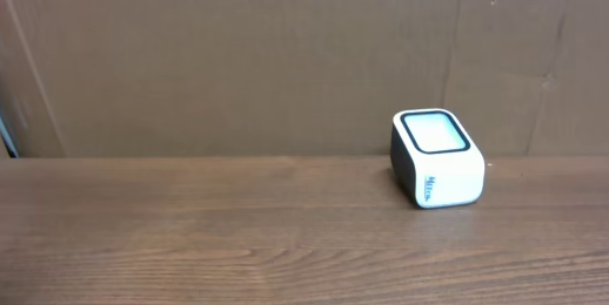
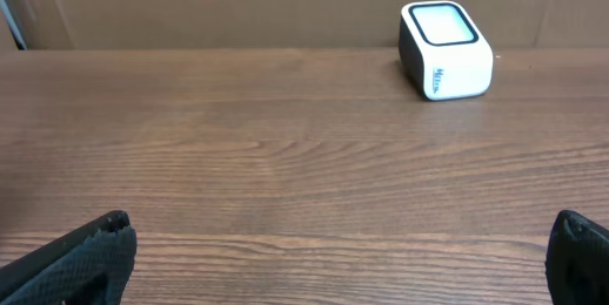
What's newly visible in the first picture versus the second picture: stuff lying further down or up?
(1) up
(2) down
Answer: (1) up
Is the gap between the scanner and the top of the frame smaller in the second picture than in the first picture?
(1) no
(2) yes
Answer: (2) yes
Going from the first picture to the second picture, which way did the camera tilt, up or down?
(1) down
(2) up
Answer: (1) down
